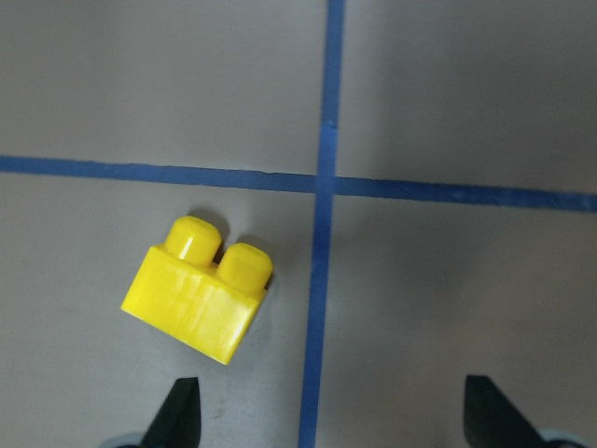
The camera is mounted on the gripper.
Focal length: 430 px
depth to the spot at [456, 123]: 237 millimetres
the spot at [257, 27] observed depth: 241 millimetres
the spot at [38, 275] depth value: 258 millimetres
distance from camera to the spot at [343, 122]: 241 millimetres
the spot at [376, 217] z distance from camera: 243 millimetres
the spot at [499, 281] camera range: 241 millimetres
